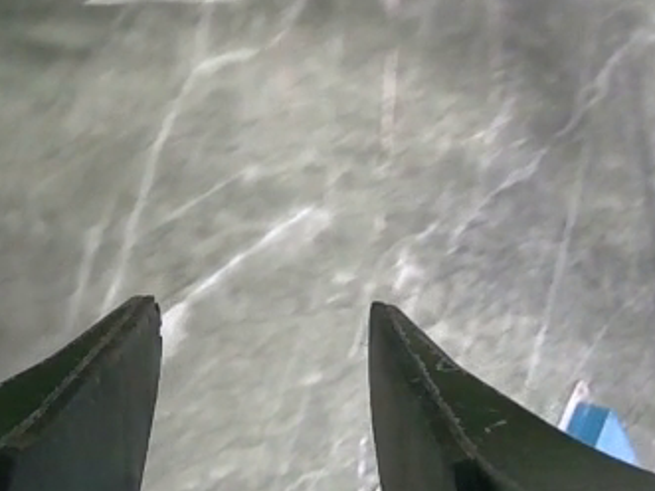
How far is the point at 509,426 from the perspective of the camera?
8.8 centimetres

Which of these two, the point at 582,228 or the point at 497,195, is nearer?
the point at 497,195

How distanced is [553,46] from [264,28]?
0.799 feet

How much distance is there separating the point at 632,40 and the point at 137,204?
1.448 ft

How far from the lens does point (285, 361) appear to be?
31.6cm

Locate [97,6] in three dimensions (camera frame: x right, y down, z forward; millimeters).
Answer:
(-75, -78, 248)

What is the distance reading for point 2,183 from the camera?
0.23m

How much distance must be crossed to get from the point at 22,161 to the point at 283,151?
111mm

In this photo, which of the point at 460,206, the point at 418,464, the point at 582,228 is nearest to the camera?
the point at 418,464

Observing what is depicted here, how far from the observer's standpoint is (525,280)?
1.506 ft

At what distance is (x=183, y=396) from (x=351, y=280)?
3.90 inches

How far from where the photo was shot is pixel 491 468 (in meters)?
0.07

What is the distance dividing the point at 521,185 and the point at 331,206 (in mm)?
164

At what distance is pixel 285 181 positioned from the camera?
313 mm

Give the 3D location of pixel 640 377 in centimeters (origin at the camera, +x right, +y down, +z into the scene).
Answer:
(23.4, 9.8, 59.2)

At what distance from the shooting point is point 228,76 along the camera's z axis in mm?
290

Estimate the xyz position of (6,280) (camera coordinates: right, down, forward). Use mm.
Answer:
(-96, 10, 229)

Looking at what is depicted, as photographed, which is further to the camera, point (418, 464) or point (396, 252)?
point (396, 252)

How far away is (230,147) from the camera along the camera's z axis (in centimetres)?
29.2

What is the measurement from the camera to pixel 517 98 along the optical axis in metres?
0.45

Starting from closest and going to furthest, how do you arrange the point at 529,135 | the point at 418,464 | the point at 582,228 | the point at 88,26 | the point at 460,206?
the point at 418,464
the point at 88,26
the point at 460,206
the point at 529,135
the point at 582,228

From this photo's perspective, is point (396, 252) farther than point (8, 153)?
Yes
